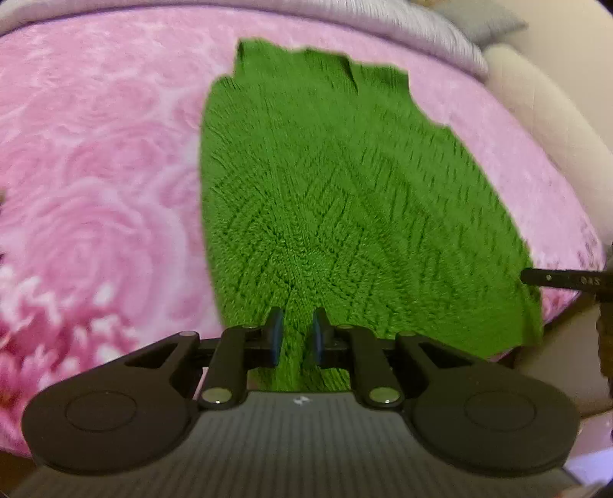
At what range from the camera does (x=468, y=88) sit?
31.48 inches

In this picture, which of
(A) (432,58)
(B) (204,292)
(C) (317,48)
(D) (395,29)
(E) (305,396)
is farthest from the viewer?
(A) (432,58)

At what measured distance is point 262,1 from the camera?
561 mm

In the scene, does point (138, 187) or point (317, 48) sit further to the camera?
point (317, 48)

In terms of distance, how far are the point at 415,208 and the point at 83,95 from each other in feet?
1.404

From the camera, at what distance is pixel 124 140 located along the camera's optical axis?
0.760 feet

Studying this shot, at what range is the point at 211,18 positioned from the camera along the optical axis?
493 mm

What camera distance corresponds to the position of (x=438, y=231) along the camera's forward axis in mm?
237

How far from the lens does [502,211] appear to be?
0.311 meters

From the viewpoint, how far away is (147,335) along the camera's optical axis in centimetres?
15.0

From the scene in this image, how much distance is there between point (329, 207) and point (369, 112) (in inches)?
9.13

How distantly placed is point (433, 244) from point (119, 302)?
244mm

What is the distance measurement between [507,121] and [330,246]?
3.324 feet

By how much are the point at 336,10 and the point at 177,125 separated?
72.2 centimetres

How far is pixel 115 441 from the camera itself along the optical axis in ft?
0.125

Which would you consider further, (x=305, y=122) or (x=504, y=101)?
(x=504, y=101)

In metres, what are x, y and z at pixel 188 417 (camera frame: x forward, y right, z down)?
(0.050, -0.024, 0.037)

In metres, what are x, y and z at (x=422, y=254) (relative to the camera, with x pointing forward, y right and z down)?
(0.219, 0.100, 0.007)

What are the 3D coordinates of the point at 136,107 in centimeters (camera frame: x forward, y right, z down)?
(26.6, -19.3, -16.3)

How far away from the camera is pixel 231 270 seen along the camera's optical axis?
179mm

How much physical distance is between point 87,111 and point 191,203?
21.3 cm

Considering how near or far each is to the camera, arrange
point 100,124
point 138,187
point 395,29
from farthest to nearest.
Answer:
point 395,29, point 100,124, point 138,187

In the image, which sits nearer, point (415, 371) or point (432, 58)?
point (415, 371)
